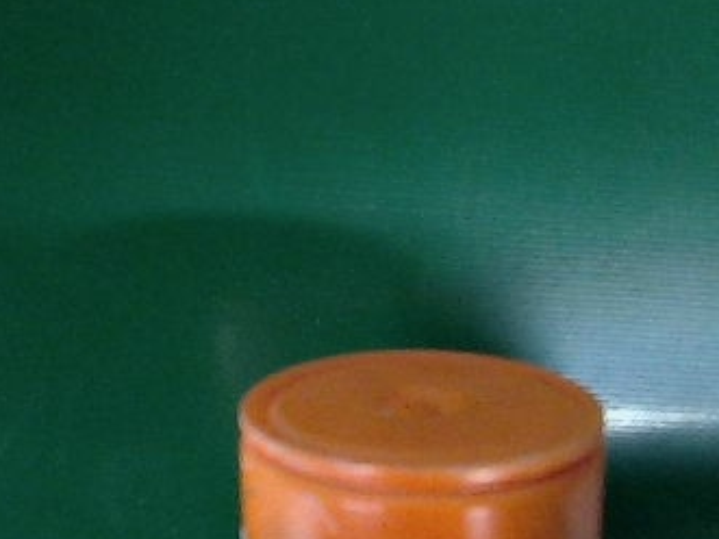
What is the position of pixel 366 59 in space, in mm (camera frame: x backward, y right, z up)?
(-144, 1, 30)

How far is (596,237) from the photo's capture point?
0.504 ft

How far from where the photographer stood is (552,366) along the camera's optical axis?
0.157m

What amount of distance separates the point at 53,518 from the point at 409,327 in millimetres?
61

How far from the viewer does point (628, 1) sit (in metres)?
0.147

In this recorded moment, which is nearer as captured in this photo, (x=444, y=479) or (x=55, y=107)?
(x=444, y=479)

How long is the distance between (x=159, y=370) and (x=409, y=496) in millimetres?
49

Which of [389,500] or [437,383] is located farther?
[437,383]

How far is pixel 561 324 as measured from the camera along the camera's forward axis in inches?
6.13

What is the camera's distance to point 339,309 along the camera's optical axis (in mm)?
151

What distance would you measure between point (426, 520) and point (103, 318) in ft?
0.190

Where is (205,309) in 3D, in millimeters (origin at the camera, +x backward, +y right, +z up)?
(-148, -23, -6)

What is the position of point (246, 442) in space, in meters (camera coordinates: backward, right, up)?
(-0.129, -0.015, -0.022)

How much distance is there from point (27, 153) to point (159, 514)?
0.058m

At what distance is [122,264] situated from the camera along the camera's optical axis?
145 millimetres

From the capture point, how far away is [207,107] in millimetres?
142

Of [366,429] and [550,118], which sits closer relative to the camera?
[366,429]

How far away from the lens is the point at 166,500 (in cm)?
15.4

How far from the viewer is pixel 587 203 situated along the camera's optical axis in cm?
15.2

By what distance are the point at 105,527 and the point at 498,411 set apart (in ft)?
0.210
